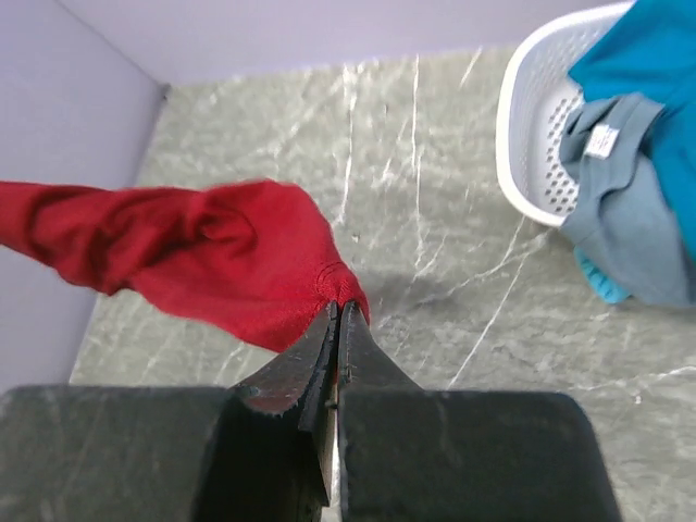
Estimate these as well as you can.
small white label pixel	604,138
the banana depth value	no banana visible
